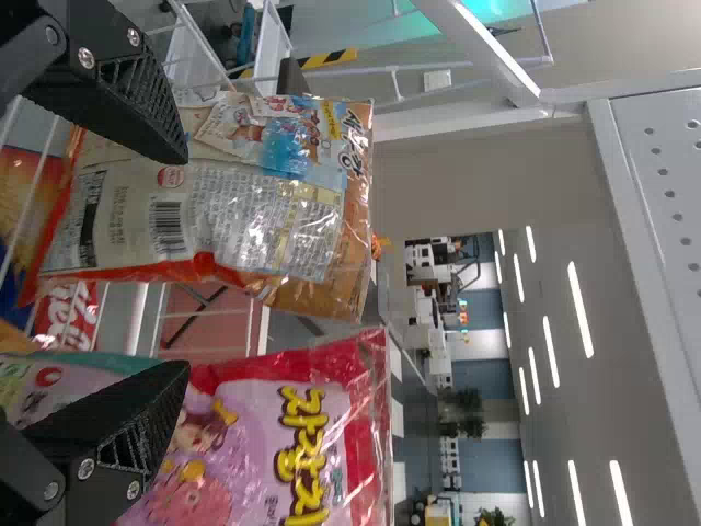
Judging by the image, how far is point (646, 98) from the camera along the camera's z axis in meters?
0.287

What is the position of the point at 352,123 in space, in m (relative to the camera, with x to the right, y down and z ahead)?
(-0.002, -0.093, 0.292)

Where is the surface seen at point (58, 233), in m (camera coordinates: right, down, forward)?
(-0.171, -0.015, 0.246)

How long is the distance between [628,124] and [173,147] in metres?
0.284

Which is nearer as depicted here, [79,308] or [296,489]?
[296,489]

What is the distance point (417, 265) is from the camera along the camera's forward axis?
715.7 centimetres

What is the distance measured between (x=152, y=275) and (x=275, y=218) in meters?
0.078

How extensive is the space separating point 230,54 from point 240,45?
101mm

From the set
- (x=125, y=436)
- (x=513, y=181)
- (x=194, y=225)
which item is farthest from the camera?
(x=513, y=181)

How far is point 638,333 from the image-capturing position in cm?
24.7

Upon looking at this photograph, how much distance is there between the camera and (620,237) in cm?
26.0

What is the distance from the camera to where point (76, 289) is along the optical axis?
0.949 ft

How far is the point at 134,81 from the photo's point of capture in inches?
4.60

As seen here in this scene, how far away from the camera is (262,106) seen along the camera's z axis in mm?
275

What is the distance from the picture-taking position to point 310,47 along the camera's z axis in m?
2.178

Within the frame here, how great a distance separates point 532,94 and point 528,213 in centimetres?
194.3

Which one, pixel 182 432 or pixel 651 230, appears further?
pixel 651 230

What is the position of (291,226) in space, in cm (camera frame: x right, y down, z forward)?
(-3.7, -2.0, 25.3)

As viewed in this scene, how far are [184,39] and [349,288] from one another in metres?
2.098

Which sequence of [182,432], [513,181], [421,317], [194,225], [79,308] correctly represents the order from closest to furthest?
[182,432], [194,225], [79,308], [513,181], [421,317]

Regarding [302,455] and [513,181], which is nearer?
[302,455]

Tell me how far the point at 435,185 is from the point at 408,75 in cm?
49.0

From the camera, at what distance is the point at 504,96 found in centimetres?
30.7
